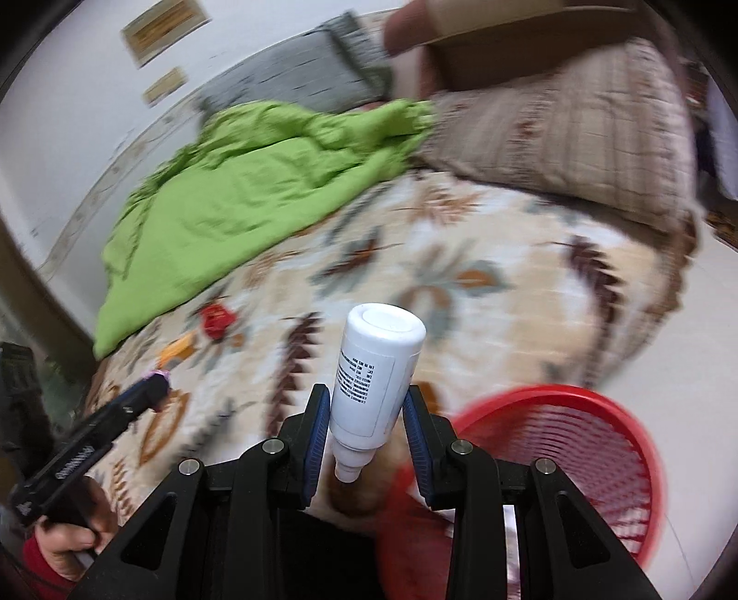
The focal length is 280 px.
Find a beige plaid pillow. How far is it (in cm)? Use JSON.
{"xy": [576, 138], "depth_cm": 24.5}
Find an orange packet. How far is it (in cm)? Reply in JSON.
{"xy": [177, 348], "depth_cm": 45.0}
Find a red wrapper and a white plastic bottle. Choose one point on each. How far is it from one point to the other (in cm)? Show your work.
Red wrapper: pixel (216, 318), depth ≈ 43.6 cm
White plastic bottle: pixel (376, 374), depth ≈ 10.5 cm
Offset across the image ≈ 25.7 cm
Depth offset = 43.6 − 10.5 = 33.1 cm
Distance = √(offset across the image² + depth offset²) = √(25.7² + 33.1²) = 41.9 cm
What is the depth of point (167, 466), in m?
0.28
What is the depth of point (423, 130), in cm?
54.9
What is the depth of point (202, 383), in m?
0.38
